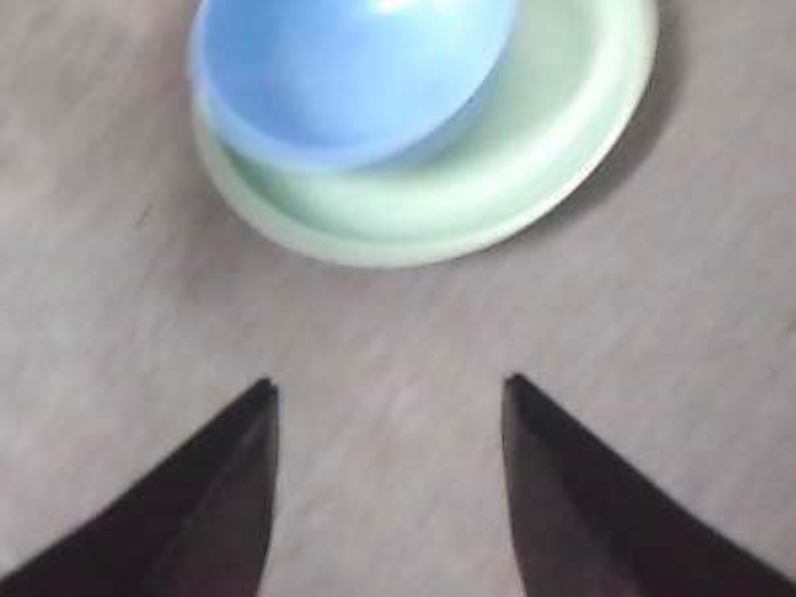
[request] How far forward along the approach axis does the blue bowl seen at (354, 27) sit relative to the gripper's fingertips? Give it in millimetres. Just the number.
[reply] 316
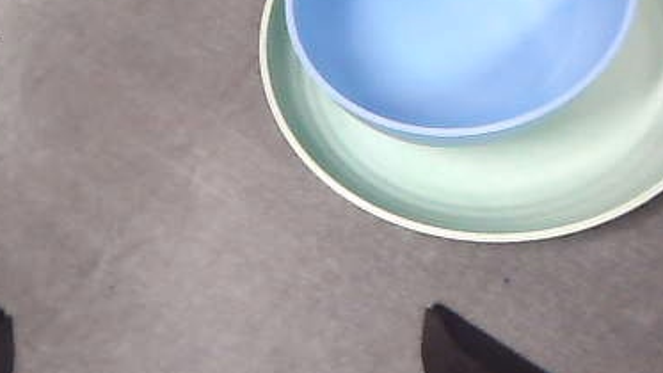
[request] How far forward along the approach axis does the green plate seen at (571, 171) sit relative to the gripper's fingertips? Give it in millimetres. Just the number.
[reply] 207
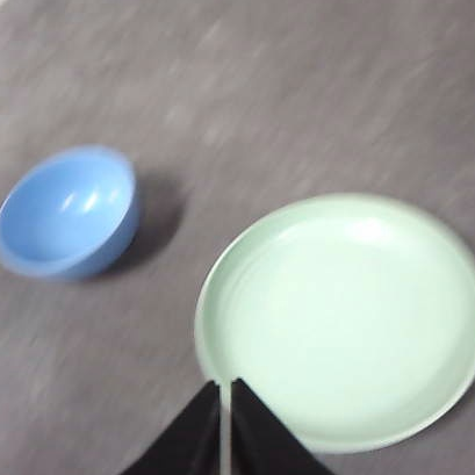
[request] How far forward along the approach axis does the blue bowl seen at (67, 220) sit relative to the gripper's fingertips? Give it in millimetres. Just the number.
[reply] 396
